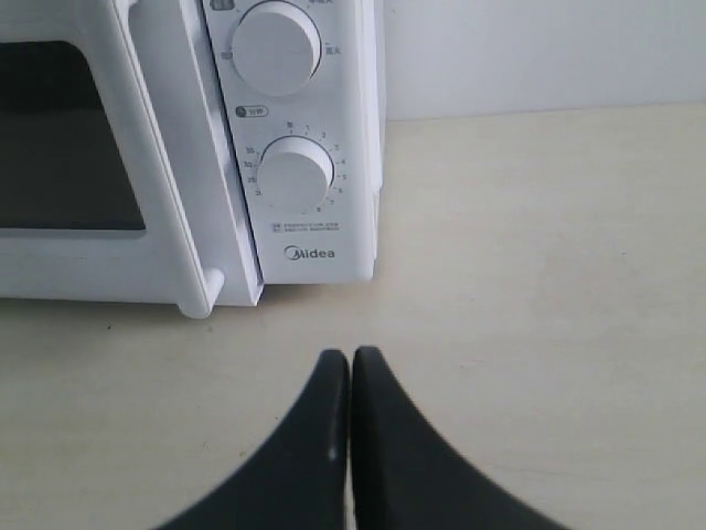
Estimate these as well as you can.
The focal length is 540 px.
[INFO] the spot at x=412, y=218 distance to camera: 47.6 cm.
[INFO] the spot at x=374, y=387 depth value: 9.6 cm.
[INFO] estimated 3D distance, the spot at x=364, y=340 to the spot at x=200, y=290: 11.1 cm.
[INFO] the spot at x=364, y=340 depth estimate: 36.2 cm.
